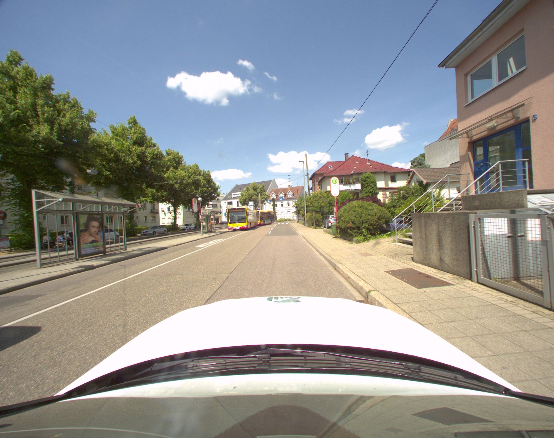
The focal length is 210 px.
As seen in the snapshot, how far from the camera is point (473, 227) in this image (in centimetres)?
368

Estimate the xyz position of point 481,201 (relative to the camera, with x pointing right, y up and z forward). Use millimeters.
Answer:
(4774, 370, 4934)

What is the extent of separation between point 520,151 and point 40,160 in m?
27.0

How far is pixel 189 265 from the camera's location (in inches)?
278

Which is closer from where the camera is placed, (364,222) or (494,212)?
(494,212)

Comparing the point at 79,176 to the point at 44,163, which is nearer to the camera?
the point at 44,163

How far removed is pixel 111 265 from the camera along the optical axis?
7.79 meters

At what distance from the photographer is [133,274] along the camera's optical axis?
20.2 feet

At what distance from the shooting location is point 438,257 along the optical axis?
458 cm

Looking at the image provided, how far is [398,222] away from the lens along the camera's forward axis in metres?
8.27

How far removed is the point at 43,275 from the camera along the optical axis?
6.38 metres

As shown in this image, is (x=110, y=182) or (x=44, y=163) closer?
(x=44, y=163)

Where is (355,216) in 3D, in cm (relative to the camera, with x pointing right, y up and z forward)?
(365, 4, 1010)

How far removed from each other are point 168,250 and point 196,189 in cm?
3674

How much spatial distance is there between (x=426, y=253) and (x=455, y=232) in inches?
37.2

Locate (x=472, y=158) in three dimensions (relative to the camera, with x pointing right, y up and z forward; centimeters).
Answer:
(770, 237, 834)

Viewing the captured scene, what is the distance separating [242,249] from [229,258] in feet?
7.74

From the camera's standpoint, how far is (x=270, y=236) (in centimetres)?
1658

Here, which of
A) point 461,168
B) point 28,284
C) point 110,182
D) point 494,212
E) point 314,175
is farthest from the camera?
point 314,175

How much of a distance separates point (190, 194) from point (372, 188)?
32.4 m

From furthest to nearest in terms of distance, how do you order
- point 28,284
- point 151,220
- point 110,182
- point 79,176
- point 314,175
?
point 151,220 > point 314,175 > point 110,182 > point 79,176 > point 28,284

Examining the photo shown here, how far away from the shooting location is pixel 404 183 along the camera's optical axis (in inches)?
1257

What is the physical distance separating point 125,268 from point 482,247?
967cm
